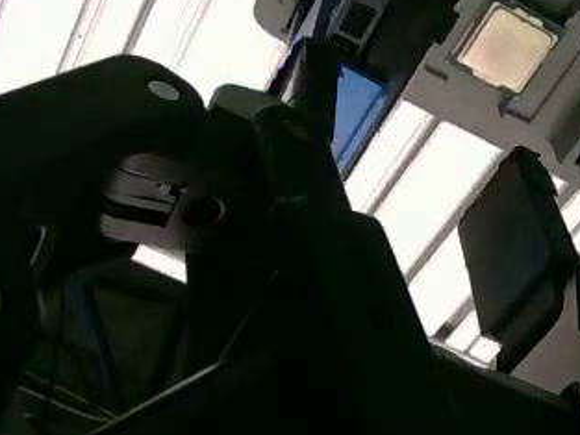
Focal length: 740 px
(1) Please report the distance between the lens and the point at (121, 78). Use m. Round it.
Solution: 0.11 m.
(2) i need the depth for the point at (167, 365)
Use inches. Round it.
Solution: 59 in.
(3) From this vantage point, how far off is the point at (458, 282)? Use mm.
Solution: 398 mm.
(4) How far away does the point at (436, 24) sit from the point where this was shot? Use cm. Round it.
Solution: 16 cm.
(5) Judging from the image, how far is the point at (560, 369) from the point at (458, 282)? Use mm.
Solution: 297 mm.
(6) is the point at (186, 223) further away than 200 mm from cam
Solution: No.
